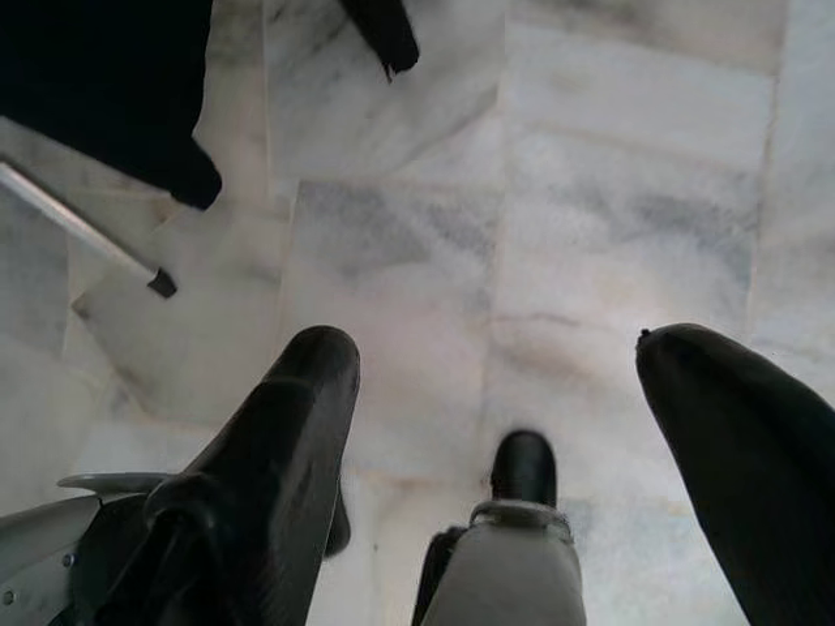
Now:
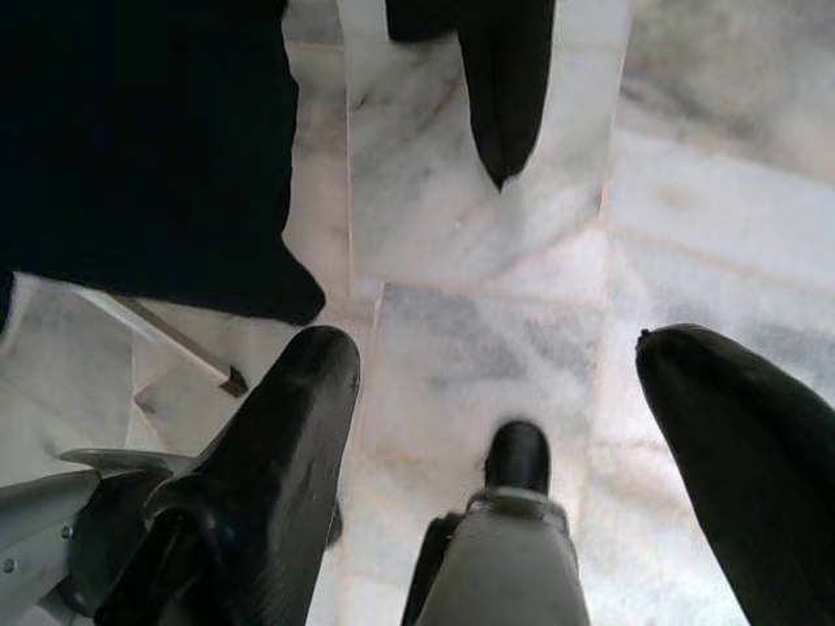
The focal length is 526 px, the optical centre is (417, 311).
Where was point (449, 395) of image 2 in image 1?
[360, 282]
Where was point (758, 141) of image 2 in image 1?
[641, 25]
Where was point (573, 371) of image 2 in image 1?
[474, 251]
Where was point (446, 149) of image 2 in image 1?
[355, 52]
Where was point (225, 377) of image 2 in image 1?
[152, 276]
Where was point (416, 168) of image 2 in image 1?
[327, 73]
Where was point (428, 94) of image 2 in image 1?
[337, 3]
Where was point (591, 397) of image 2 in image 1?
[491, 274]
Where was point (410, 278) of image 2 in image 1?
[323, 175]
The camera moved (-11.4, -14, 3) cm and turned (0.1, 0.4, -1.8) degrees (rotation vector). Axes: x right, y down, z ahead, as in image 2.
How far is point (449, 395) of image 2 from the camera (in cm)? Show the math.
Match in image 1: (360, 282)
Lens distortion: small
With the camera's turn undone = (360, 282) rotated by (-0.1, -0.4, 1.8) degrees = (357, 281)
Parallax in y = 281 - 395 = -114 px
Pixels from centre = 281 - 311 = -30 px
Depth = (focal length · move down - pixels from centre · move ahead) / parallax = (526 · (-14) - (-30) · 3) / (-114) = (-7364 - (-90)) / (-114) = -7274 / (-114) = 63.8 cm
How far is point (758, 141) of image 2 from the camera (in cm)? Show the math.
Match in image 1: (641, 25)
Lens distortion: small
With the camera's turn undone = (641, 25) rotated by (-0.1, -0.4, 1.8) degrees = (645, 34)
Parallax in x = 645 - 758 = -113 px
Pixels from centre = 645 - 417 = 228 px
Depth = (focal length · move right - pixels from centre · move ahead) / parallax = (526 · (-11.4) - 228 · 3) / (-113) = (-5996.4 - 684) / (-113) = -6680.4 / (-113) = 59.1 cm
